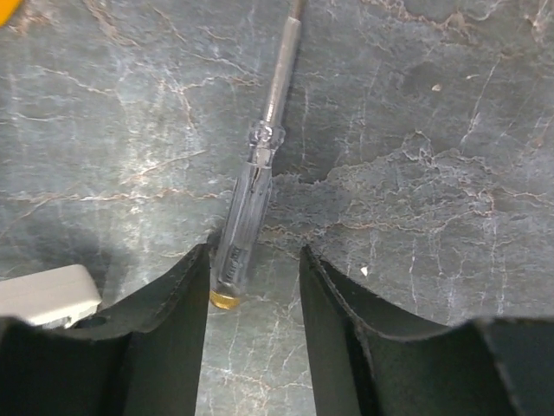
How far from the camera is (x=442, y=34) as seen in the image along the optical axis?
135 millimetres

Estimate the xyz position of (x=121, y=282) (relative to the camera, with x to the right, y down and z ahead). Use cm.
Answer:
(-6.7, 3.2, 15.7)

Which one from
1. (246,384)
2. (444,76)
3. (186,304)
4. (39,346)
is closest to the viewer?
(39,346)

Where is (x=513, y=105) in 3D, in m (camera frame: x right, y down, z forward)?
(0.087, -0.038, 0.142)

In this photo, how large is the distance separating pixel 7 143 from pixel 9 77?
0.025 meters

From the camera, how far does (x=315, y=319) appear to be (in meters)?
0.104

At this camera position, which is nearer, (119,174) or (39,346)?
(39,346)

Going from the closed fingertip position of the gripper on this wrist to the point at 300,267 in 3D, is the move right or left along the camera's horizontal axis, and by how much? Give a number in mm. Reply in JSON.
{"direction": "right", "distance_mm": 18}

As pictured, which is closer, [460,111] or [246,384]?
[460,111]

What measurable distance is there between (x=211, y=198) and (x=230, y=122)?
3.1 centimetres

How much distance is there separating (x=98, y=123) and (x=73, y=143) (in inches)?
0.52

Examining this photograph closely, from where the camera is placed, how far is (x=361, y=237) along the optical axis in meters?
0.154

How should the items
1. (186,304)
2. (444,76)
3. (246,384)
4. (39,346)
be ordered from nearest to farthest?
(39,346)
(186,304)
(444,76)
(246,384)

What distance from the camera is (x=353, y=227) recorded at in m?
0.153

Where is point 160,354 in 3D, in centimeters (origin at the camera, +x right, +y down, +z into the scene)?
(-2.1, 2.7, 6.7)

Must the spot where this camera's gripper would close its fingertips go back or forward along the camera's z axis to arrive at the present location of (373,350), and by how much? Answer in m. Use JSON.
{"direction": "back", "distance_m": 0.096}

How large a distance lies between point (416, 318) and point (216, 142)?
0.096 meters

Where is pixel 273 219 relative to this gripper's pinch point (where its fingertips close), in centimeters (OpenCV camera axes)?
(0.8, -1.3, 0.2)

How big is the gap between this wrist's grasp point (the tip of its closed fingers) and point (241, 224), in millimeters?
12

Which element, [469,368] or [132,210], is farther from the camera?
[132,210]

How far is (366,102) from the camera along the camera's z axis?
0.462 ft

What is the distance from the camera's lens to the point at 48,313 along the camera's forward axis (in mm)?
128

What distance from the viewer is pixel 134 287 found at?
0.158 metres

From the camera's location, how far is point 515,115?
0.468 feet

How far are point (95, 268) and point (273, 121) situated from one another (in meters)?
0.097

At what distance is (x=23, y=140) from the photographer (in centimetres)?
14.2

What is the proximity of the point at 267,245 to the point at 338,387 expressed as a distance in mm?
84
